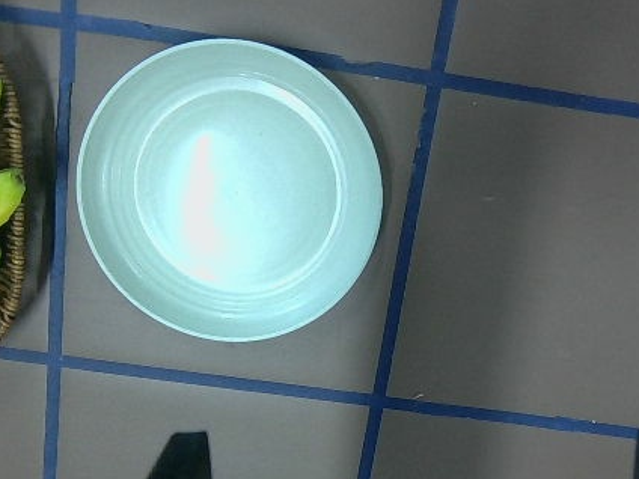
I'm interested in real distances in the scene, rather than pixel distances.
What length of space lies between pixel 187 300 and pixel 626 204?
12.20 inches

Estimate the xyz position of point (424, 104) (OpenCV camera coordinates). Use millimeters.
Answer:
(69, -89, 468)

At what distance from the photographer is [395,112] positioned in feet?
1.540

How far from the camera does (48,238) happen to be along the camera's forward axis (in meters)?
0.499

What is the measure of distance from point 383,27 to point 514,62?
0.290 ft

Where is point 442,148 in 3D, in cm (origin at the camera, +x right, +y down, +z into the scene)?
(8.3, -6.1, 47.4)

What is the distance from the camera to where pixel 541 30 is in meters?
0.454

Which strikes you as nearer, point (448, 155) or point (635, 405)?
point (448, 155)

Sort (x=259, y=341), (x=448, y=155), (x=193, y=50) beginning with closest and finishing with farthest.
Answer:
1. (x=193, y=50)
2. (x=448, y=155)
3. (x=259, y=341)

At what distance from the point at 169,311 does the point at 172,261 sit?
3.4 cm

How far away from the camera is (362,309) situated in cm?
50.2

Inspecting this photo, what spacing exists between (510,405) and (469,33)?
0.268 m

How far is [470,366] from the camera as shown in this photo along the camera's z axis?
0.509 meters

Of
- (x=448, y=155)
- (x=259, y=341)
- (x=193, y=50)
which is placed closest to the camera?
(x=193, y=50)

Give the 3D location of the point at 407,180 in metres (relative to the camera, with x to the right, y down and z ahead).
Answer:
(0.060, -0.040, 0.480)

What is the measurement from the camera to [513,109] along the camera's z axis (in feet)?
1.529

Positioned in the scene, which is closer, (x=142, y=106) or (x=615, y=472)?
(x=142, y=106)

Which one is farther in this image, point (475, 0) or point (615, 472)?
point (615, 472)

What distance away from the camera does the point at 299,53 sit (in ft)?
1.521

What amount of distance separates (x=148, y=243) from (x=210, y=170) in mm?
65

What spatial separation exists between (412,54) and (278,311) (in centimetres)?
19.3

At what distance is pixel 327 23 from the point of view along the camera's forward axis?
459 millimetres

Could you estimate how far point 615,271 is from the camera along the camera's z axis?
0.488 meters
